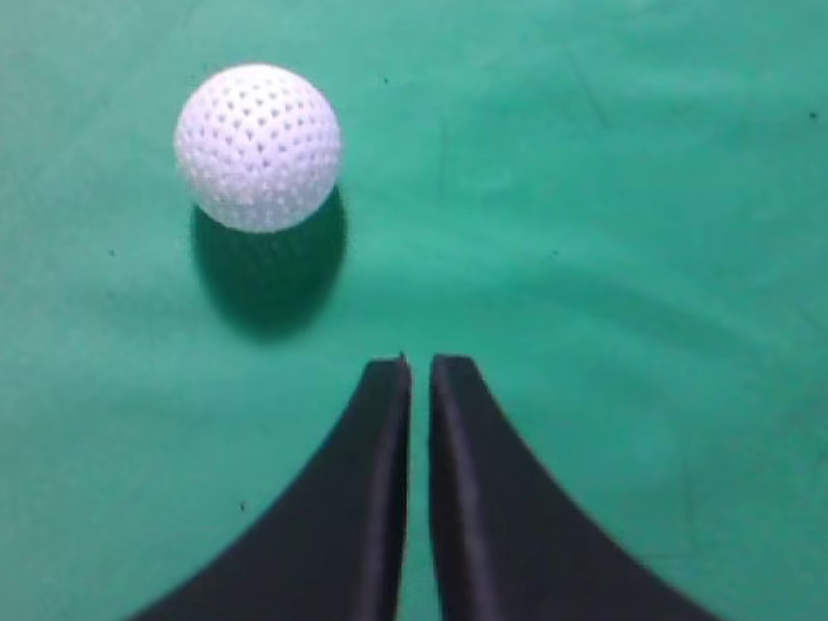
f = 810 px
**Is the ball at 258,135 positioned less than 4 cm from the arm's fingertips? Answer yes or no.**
No.

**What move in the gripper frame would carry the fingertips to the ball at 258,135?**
Left: 3.7 cm / up: 2.3 cm / forward: 7.4 cm.

